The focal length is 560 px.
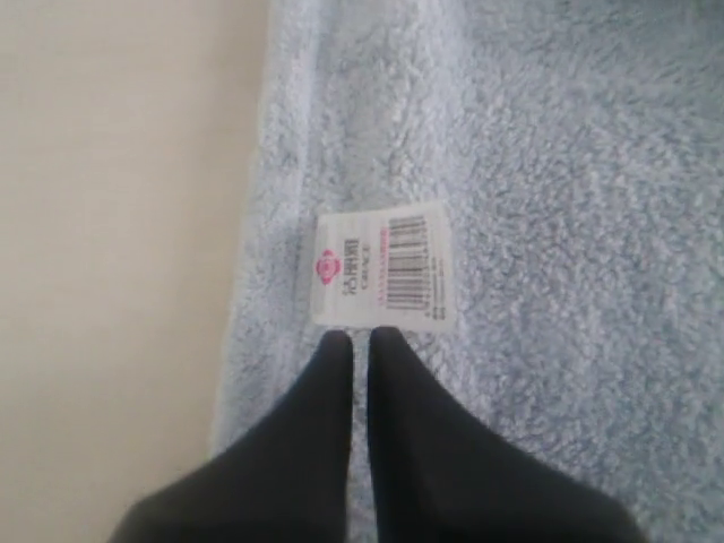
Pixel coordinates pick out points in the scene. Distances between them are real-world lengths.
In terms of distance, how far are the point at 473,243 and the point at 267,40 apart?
0.09 m

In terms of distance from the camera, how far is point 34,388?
17.2cm

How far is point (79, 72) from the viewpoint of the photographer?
0.644 feet

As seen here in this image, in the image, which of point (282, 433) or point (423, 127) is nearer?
point (282, 433)

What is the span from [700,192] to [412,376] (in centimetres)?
8.3

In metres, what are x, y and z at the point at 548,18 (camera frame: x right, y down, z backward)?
(0.050, -0.060, -0.148)

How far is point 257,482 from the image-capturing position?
0.200 feet

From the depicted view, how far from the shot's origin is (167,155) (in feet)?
0.59

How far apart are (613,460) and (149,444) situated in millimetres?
119

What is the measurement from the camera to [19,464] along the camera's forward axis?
16.7 centimetres

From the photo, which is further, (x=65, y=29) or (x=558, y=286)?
(x=65, y=29)

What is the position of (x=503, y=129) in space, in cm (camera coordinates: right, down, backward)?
(3.7, -3.0, -14.3)

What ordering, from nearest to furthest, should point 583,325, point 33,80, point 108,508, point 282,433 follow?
point 282,433 < point 583,325 < point 108,508 < point 33,80

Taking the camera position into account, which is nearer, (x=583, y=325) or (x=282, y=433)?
(x=282, y=433)

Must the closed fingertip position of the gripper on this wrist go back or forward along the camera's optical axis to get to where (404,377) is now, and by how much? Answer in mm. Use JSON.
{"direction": "back", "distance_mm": 27}

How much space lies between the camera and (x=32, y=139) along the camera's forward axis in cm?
19.5

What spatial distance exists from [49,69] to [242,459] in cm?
18.7

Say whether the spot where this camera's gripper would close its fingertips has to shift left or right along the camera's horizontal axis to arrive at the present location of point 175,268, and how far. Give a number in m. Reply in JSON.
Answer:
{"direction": "left", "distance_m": 0.057}

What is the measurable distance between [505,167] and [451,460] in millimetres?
90

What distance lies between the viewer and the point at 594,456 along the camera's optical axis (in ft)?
0.39

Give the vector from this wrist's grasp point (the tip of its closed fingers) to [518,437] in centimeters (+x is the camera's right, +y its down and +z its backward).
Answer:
(3.3, 1.0, -0.4)

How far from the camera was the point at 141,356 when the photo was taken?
0.17 metres

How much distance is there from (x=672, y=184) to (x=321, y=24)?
0.11 metres

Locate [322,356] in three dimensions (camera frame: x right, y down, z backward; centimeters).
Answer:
(-0.7, 2.0, -10.0)

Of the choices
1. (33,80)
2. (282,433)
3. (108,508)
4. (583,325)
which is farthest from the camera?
(33,80)

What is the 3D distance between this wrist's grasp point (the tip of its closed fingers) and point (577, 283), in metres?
0.06

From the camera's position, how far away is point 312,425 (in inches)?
3.03
